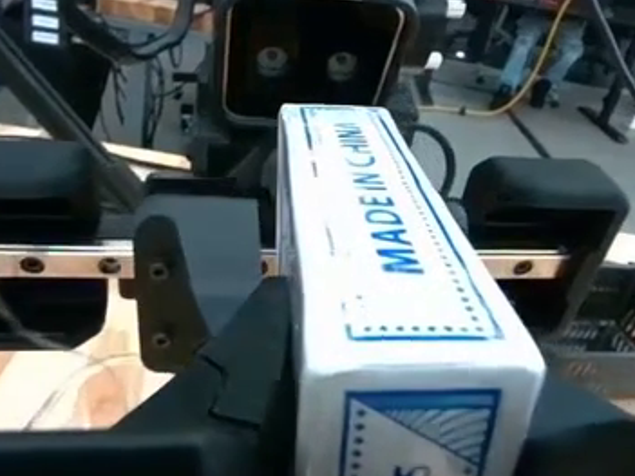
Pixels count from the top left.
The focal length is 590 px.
[request] depth of the spot at <37, 295>
(Unit: inches)
[reply] 6.5
[request] what depth is the spot at <292, 15> at
(Unit: inches)
[reply] 5.6
[request] i need the depth for the spot at <574, 76>
(Unit: inches)
[reply] 168.6
